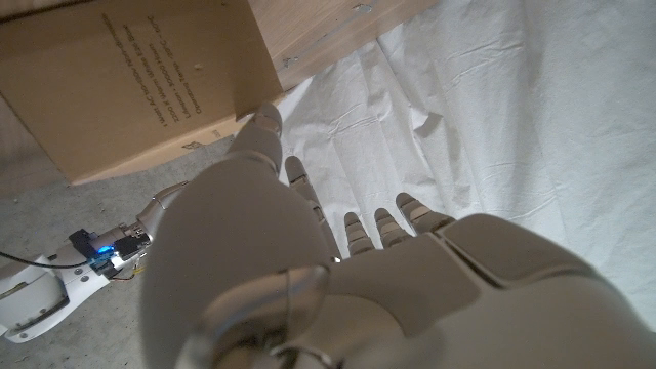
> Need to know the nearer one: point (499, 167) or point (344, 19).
Point (344, 19) is closest.
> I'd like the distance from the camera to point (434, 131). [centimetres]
The depth is 63.9 centimeters.
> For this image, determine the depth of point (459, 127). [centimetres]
61.6 centimeters or so.
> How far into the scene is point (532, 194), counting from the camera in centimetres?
That's 57.0 centimeters.
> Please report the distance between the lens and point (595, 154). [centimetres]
49.8 centimeters or so.
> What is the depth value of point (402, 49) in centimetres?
Somewhere near 63.3 centimeters.
